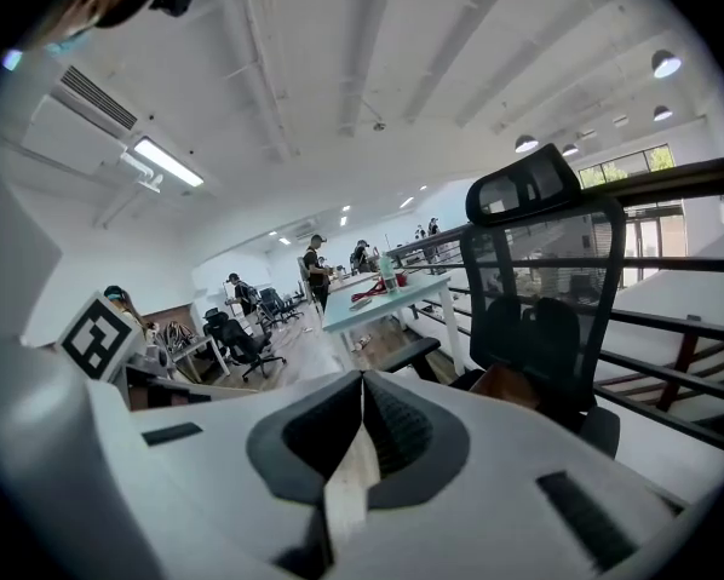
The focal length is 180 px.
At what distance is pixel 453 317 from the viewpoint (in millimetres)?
1080

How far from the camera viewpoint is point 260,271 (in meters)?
4.76

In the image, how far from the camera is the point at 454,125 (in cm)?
312.4

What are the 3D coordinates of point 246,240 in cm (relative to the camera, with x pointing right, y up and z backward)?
(-227.6, 96.2, -316.2)

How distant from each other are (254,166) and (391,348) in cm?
383.4

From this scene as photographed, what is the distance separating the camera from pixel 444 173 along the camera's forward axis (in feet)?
11.45

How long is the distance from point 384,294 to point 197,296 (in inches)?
157.74

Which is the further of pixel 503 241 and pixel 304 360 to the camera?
pixel 304 360

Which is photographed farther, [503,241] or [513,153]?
[513,153]

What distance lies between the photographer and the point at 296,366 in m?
2.24

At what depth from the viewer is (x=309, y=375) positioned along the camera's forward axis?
1.92 meters

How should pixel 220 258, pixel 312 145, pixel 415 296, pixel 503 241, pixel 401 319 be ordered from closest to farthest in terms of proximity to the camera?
pixel 503 241
pixel 415 296
pixel 401 319
pixel 312 145
pixel 220 258

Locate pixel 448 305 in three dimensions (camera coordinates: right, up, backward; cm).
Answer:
(53.7, -10.0, -106.9)

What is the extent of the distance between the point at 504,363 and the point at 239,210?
13.673ft

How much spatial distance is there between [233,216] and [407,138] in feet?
12.83

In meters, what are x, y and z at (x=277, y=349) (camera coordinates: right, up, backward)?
(-1.526, -1.087, -3.076)

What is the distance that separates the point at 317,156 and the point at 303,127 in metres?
0.66

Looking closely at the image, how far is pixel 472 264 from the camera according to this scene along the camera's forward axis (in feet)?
1.94

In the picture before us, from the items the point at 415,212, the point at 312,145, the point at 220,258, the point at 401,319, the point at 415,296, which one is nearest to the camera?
the point at 415,296

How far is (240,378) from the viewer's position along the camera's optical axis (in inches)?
89.64

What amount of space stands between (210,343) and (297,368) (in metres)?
1.90

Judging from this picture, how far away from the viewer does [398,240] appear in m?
4.95

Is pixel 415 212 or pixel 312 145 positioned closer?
pixel 312 145
